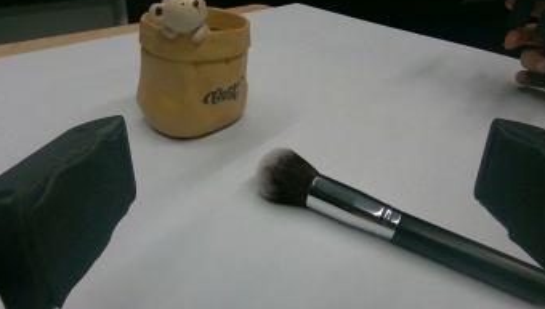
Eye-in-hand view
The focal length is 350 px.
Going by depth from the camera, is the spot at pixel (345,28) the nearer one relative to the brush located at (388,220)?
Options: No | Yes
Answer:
No
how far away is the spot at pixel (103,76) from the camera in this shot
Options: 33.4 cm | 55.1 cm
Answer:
33.4 cm
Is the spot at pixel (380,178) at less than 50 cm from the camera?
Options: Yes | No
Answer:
Yes
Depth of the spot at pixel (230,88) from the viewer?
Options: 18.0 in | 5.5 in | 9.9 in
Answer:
9.9 in
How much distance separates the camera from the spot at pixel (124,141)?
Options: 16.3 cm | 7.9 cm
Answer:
7.9 cm
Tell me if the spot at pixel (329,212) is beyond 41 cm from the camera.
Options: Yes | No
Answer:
No
